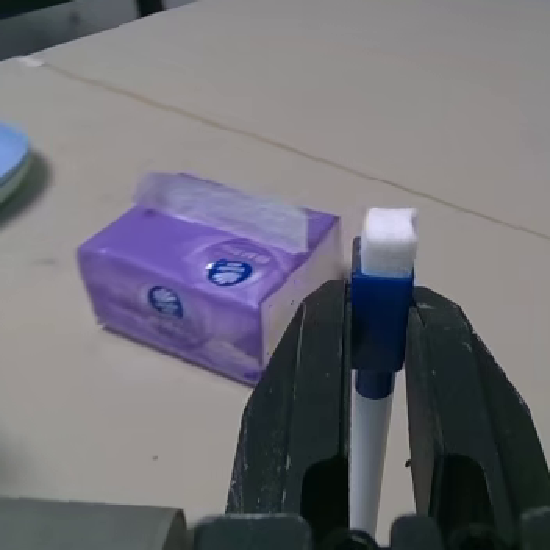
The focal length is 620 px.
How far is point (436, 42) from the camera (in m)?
0.824
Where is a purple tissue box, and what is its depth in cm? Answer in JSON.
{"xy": [205, 294], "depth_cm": 31.6}
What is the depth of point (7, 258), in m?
0.446
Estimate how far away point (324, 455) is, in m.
0.079
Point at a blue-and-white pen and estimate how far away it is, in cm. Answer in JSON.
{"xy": [383, 271], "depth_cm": 11.9}
